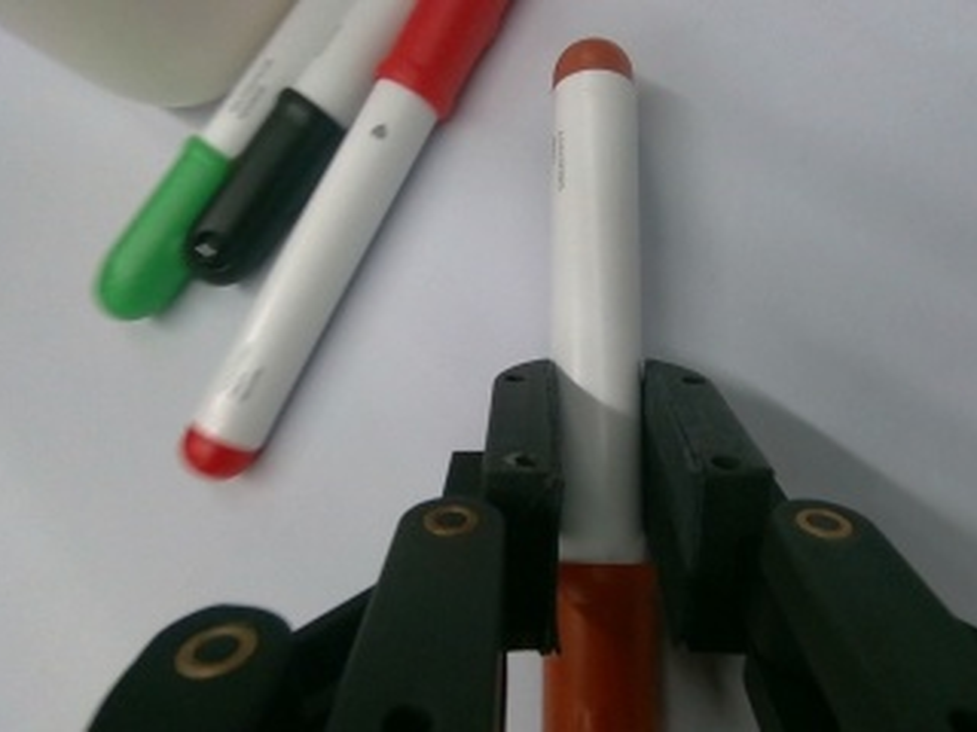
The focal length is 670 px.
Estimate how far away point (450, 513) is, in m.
0.071
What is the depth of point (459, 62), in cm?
14.1
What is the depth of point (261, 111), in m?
0.155
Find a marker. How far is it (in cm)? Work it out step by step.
Location: (340, 242)
Opposite edges: (305, 209), (366, 244)
Span in pixels = √((366 − 305)² + (244 − 209)²) = 70 px
True span ≈ 1.5 cm
Distance from the camera = focal length × true span ÷ span in pixels = 670 × 1.5 ÷ 70 = 14.4 cm
